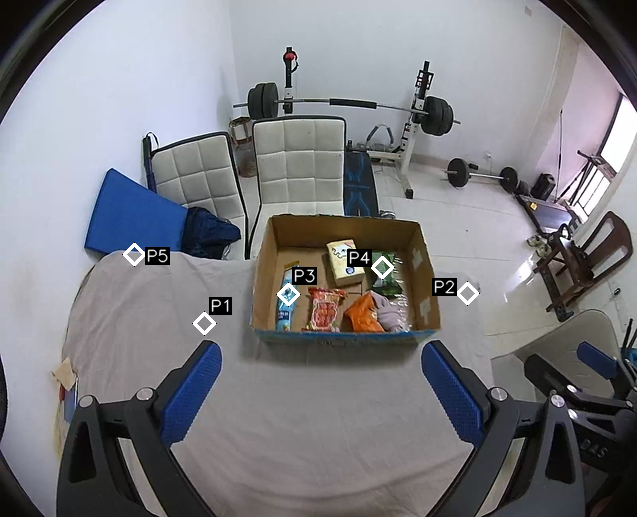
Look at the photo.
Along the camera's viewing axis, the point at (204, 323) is 463 mm out.
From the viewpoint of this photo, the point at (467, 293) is 516 mm away.
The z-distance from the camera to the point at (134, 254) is 537 mm.
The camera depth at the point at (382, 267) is 487 mm.
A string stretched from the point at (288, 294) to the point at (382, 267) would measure 198 mm.
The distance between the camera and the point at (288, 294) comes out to 478 mm.
